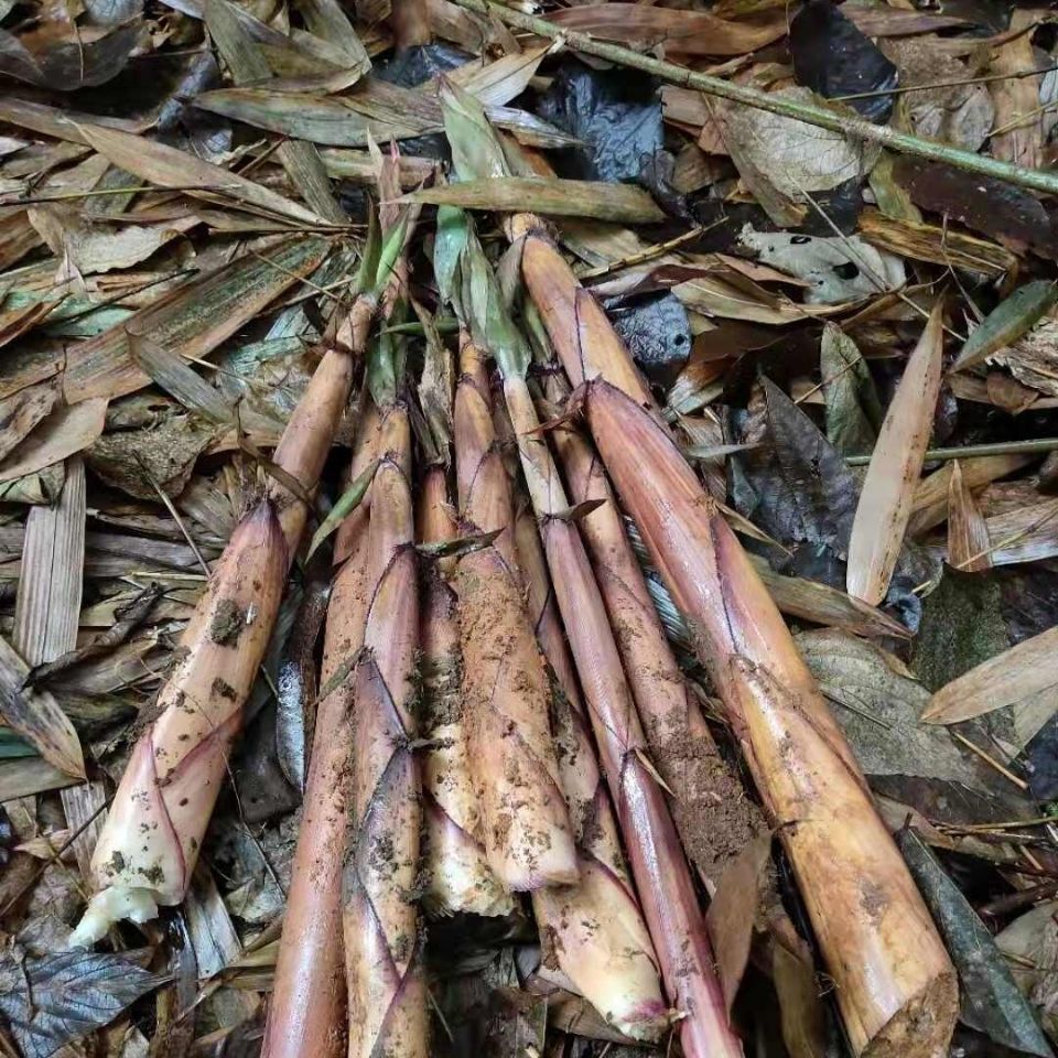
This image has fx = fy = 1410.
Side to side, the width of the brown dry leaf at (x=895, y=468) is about 2 centimetres.
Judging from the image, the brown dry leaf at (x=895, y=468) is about 13 centimetres long.
